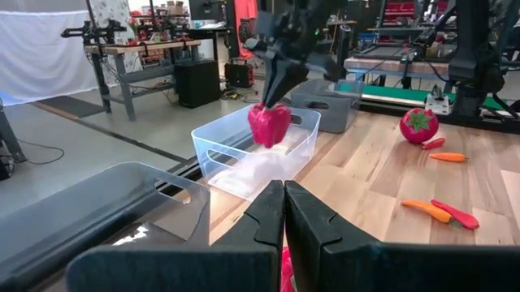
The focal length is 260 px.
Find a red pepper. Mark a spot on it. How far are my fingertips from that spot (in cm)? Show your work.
Where the fingertips would meet: at (286, 194), depth ≈ 11.0 cm
Red pepper: at (268, 124), depth ≈ 42.5 cm
Forward = object depth - fingertip depth = 42.5 - 11.0 = 31.5 cm
Right of the fingertips ≈ 0.1 cm
Down from the fingertips ≈ -5.7 cm
Distance = √(forward² + right² + down²) = √(31.5² + 0.1² + (-5.7)²) = 32.0 cm
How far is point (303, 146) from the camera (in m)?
0.41
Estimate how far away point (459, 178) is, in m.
0.41
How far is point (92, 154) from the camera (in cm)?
250.3
